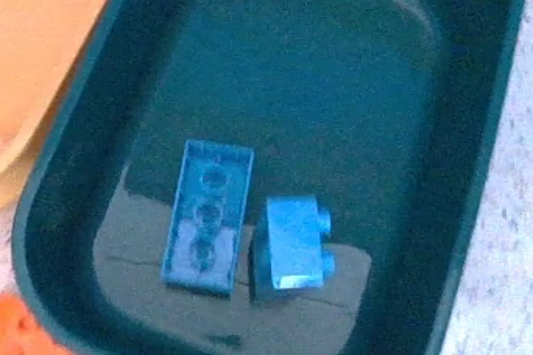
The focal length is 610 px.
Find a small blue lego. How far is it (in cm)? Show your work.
Pixel: (214, 184)
Opposite edges: (195, 287), (222, 145)
Size in the image = √((222 - 195)² + (287 - 145)²) = 145 px
True size ≈ 6.5 cm
Depth = focal length · true size / size in the image = 610 · 6.5 / 145 = 27.3 cm
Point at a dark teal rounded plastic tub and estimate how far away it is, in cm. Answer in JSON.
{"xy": [314, 7], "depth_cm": 32.6}
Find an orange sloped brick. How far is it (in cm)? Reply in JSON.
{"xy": [13, 347], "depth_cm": 25.8}
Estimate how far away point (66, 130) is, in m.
0.24
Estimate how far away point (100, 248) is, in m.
0.29
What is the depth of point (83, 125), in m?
0.25
